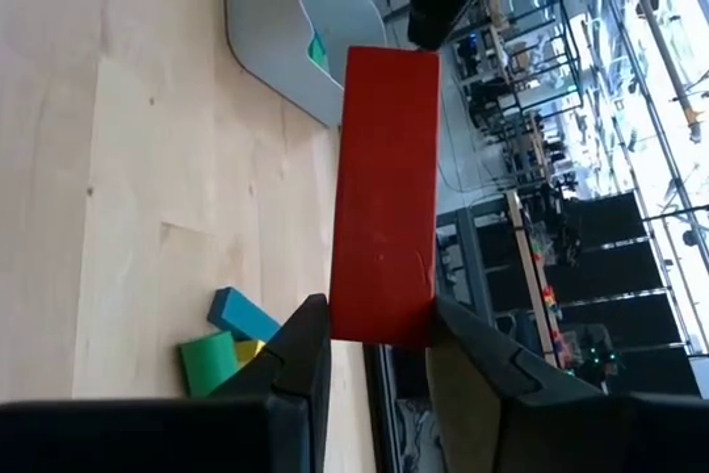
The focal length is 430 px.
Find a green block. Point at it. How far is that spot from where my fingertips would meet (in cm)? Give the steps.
Where the fingertips would meet: at (377, 311), depth ≈ 10.9 cm
Green block: at (209, 359), depth ≈ 24.9 cm
Ahead = object depth - fingertip depth = 24.9 - 10.9 = 14.0 cm
Right of the fingertips ≈ -8.5 cm
Down from the fingertips ≈ 5.2 cm
Distance = √(ahead² + right² + down²) = √(14.0² + (-8.5)² + 5.2²) = 17.2 cm
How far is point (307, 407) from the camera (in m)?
0.066
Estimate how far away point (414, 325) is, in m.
0.102
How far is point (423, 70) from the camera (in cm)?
11.3
